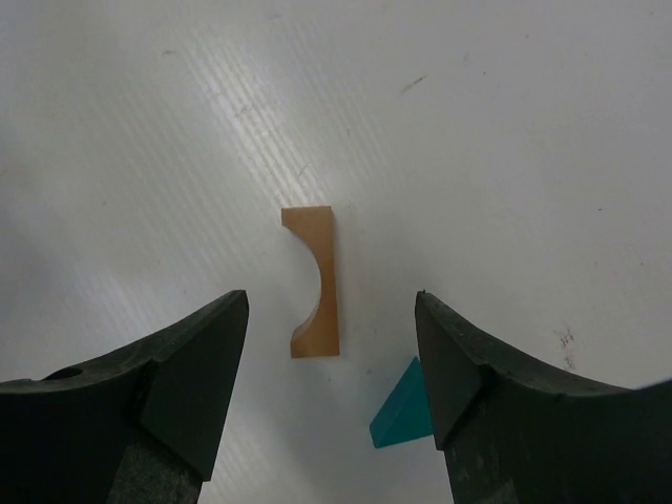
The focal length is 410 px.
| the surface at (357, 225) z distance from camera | 227 mm. |
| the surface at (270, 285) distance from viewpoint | 226 mm. |
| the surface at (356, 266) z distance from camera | 228 mm. |
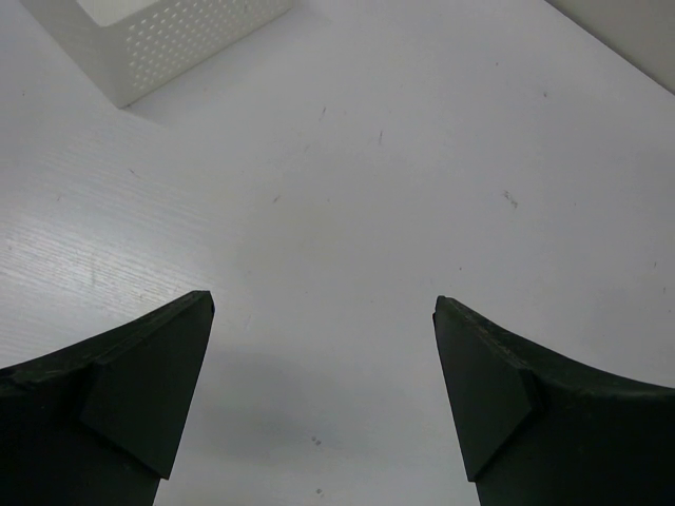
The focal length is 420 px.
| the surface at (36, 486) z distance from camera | 69 mm. |
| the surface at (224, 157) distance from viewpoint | 359 mm. |
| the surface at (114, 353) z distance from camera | 87 mm. |
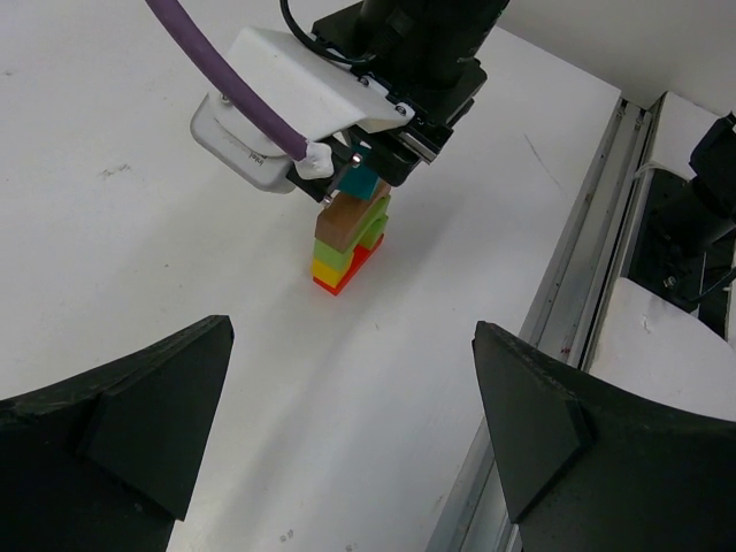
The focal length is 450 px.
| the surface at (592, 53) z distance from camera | 677 mm. |
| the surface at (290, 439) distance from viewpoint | 316 mm. |
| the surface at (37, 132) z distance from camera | 410 mm. |
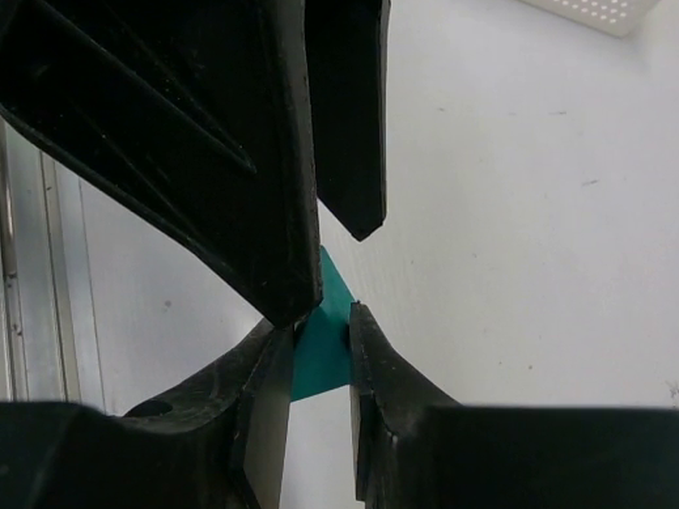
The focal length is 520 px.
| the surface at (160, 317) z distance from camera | 326 mm. |
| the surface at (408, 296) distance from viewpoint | 359 mm. |
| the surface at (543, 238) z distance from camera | 389 mm. |
